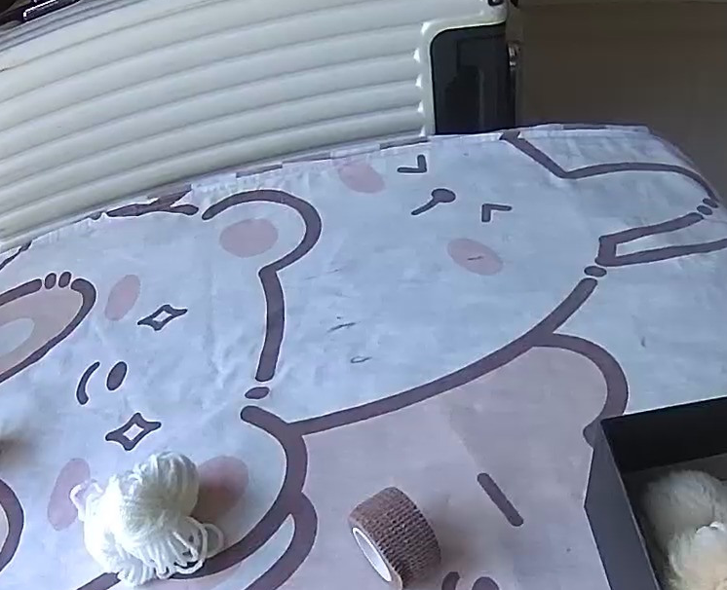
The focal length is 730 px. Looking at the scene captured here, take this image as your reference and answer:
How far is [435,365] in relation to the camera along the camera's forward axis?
0.42 m

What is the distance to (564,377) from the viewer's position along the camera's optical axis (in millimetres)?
402

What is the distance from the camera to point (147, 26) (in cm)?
53.4

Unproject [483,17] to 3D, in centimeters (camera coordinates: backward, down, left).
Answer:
(-56.1, -23.0, -8.7)

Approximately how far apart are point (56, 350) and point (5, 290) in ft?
0.39

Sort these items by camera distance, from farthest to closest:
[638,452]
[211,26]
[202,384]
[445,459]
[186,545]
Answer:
[211,26] → [202,384] → [445,459] → [186,545] → [638,452]

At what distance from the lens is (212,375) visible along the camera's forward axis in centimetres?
45.3

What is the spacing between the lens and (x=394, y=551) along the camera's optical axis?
0.30 meters

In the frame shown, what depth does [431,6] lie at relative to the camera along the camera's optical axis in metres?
0.55

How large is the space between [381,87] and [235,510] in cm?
37.0

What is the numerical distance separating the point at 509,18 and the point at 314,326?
0.33m

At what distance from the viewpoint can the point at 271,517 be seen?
0.36m

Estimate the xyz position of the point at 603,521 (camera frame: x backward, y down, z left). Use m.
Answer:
(-0.302, 0.100, -0.107)

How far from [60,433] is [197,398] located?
0.10 meters

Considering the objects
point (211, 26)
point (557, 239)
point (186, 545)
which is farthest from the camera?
point (211, 26)

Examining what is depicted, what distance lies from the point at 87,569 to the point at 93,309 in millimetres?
227

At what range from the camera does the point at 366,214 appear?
55.3 cm

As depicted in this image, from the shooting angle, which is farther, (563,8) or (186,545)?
(563,8)

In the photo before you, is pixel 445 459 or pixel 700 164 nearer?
pixel 445 459

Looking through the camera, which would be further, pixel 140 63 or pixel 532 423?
pixel 140 63

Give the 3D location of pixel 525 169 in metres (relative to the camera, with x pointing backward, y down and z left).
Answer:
(-0.570, -0.103, -0.125)

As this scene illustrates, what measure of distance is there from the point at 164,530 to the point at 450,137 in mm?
396

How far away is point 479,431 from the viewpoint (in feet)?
1.25
